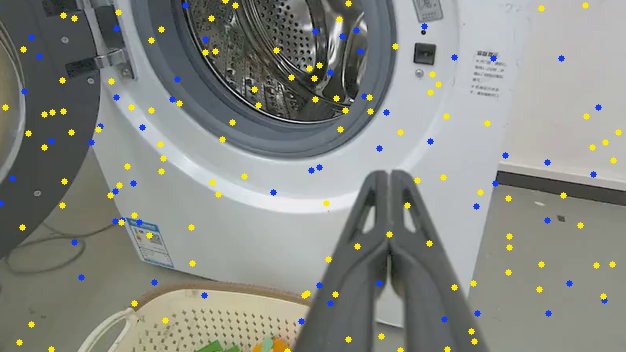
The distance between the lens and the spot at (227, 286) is 23.0 inches.
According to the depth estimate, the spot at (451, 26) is 14.3 inches from the camera.
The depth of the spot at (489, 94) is 14.5 inches.
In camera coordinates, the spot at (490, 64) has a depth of 13.9 inches.
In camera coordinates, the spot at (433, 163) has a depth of 17.3 inches.
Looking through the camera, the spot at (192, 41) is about 23.3 inches away.
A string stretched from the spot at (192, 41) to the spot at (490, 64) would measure 16.9 inches.
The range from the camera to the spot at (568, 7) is 27.6 inches.
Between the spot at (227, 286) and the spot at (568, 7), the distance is 32.3 inches.
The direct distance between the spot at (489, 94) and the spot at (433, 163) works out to 4.1 inches.
